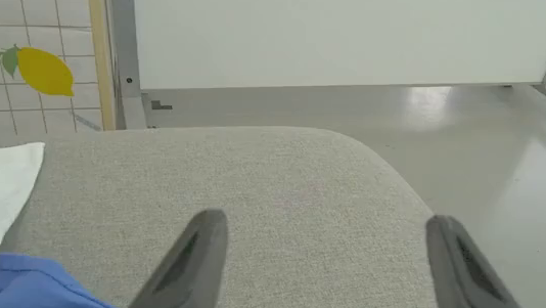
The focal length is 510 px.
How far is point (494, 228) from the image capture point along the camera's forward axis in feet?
3.40

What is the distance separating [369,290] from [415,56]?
1030 millimetres

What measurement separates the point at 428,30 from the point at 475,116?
1.191 ft

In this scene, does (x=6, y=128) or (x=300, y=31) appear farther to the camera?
(x=300, y=31)

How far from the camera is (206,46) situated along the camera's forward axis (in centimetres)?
110.8

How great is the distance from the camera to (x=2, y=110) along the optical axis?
0.91 metres

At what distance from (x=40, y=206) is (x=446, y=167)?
1.05m

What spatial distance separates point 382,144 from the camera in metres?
1.25

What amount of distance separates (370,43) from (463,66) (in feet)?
0.97

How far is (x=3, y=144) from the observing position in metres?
0.43

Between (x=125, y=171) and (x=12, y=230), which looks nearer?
(x=12, y=230)

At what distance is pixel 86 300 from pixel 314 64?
3.274ft

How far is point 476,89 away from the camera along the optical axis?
159.4 cm

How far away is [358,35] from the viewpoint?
1.19 meters

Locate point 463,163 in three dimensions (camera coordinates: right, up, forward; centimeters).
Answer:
(48.4, -2.4, 125.1)

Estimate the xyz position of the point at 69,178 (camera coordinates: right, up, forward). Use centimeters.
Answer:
(-15.3, -1.9, 39.2)

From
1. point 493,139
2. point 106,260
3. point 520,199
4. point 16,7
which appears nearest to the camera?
point 106,260

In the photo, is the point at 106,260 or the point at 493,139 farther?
the point at 493,139

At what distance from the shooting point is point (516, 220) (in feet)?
3.50

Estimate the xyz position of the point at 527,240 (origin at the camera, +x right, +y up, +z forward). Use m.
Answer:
(0.534, -0.183, 1.016)

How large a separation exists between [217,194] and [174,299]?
315 mm

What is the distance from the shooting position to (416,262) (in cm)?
37.3

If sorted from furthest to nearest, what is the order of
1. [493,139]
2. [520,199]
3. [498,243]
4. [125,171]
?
1. [493,139]
2. [520,199]
3. [498,243]
4. [125,171]
